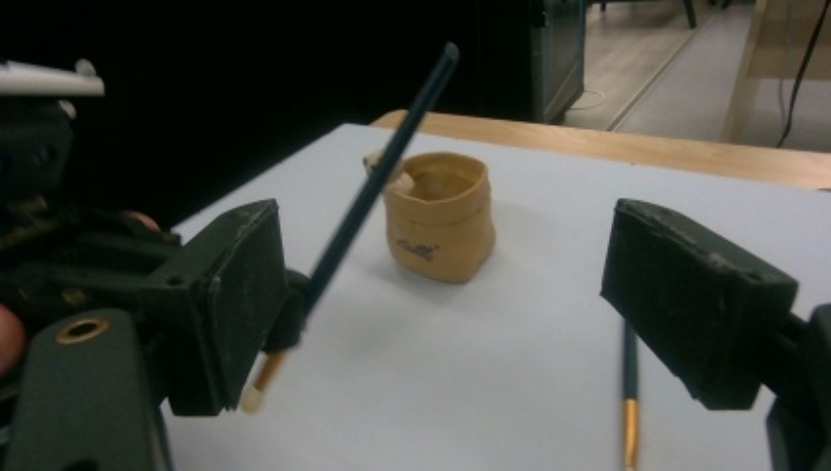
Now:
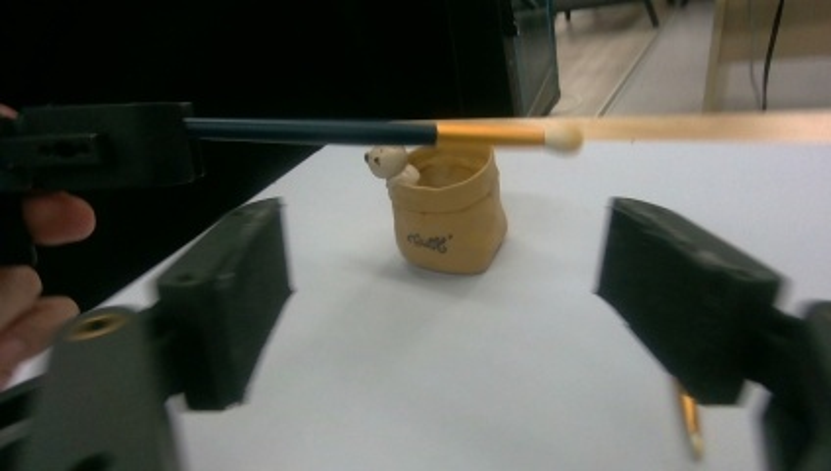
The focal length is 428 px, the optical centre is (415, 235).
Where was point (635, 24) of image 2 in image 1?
[672, 23]
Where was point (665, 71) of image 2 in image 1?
[694, 76]
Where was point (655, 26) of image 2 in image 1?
[692, 26]
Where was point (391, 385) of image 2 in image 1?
[364, 383]
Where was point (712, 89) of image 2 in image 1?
[737, 103]
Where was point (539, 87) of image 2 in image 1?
[563, 80]
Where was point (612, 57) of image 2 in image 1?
[642, 56]
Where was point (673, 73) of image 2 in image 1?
[702, 79]
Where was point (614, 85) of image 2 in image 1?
[640, 85]
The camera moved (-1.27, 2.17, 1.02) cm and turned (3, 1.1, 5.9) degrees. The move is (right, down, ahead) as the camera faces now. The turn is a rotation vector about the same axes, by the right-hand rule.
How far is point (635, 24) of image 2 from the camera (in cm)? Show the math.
Match in image 1: (672, 23)
Lens distortion: small
Corrected for the turn = (672, 23) rotated by (-3, -1.1, -5.9) degrees = (634, 29)
Disparity in y = 29 − 24 = 5 px, too small to triangulate
Depth ≈ 297.9 cm
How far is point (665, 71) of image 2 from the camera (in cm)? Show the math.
Match in image 1: (694, 76)
Lens distortion: small
Corrected for the turn = (694, 76) rotated by (-3, -1.1, -5.9) degrees = (661, 76)
Disparity in y = 76 − 71 = 5 px, too small to triangulate
Depth ≈ 219.0 cm
